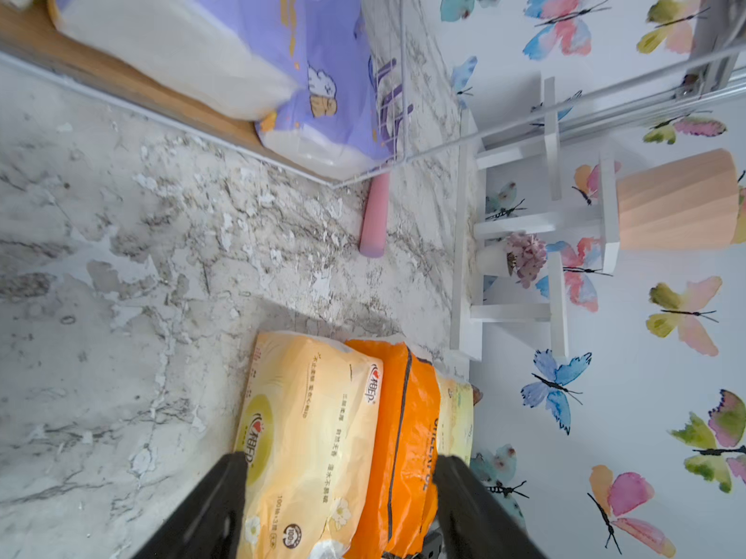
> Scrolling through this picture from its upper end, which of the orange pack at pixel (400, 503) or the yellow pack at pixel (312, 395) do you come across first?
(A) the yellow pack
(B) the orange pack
A
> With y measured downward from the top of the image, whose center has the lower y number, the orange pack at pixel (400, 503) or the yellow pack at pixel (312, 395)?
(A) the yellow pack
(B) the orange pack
A
